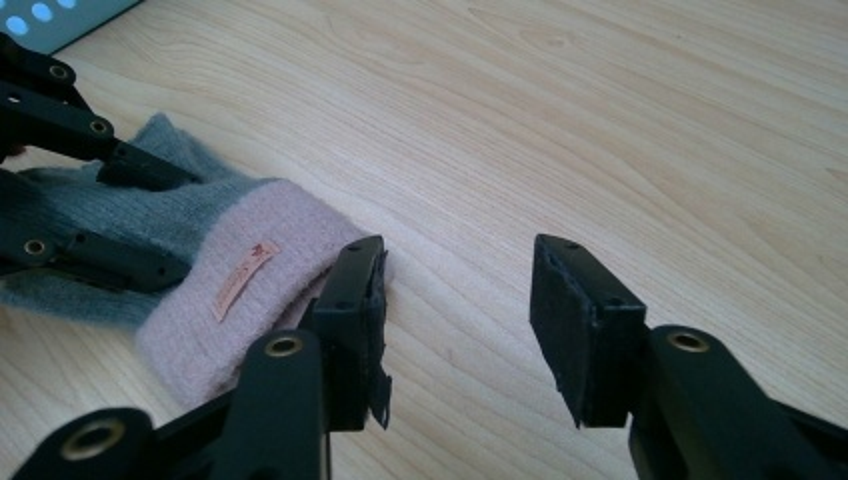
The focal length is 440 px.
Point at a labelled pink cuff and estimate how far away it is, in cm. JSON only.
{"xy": [275, 241], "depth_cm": 16.4}
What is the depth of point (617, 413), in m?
0.07
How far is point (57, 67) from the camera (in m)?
0.16
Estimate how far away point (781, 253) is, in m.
0.20
